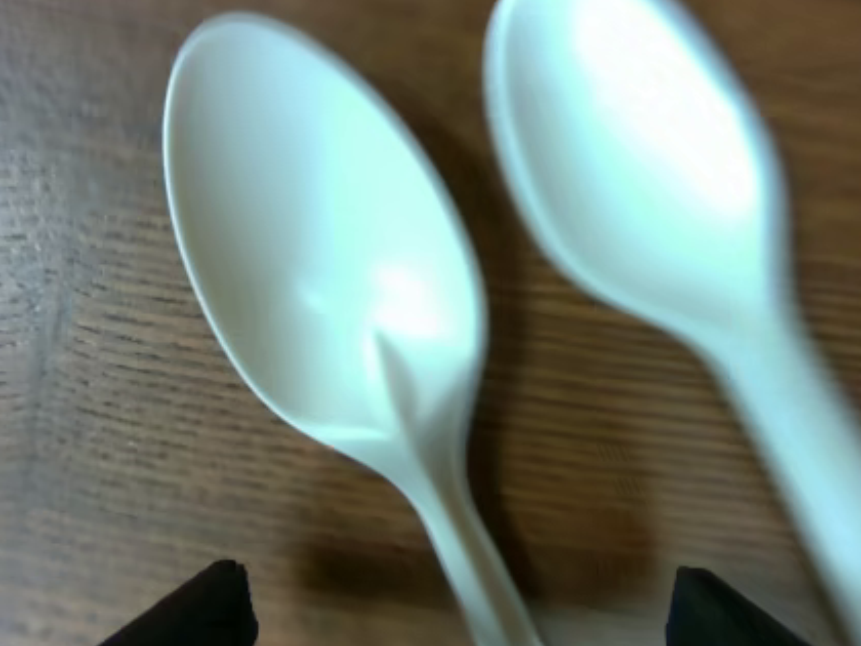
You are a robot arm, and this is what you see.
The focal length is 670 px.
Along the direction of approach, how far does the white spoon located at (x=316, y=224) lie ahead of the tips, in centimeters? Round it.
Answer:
2 cm
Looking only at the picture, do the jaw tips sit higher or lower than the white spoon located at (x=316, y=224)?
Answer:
Lower
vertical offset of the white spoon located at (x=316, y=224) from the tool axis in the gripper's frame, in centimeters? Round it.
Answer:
Up: 5 cm
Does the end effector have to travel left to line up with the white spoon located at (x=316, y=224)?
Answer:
Yes
